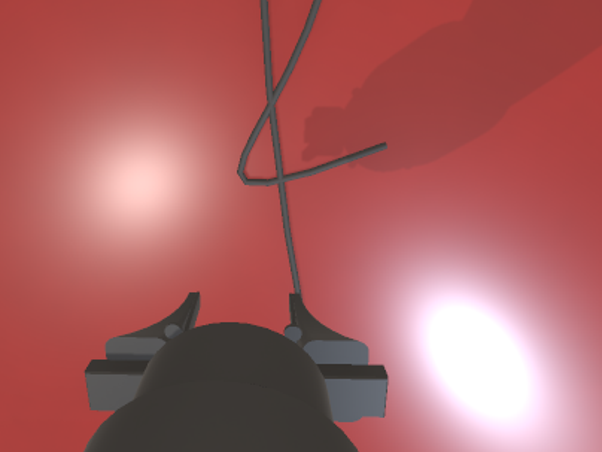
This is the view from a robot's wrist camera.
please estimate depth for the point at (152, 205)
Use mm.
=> 271 millimetres
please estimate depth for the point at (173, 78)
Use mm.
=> 238 millimetres
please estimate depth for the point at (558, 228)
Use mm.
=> 290 millimetres
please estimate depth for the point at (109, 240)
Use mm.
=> 280 millimetres
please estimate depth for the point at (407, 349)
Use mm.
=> 325 millimetres
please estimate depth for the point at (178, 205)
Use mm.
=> 272 millimetres
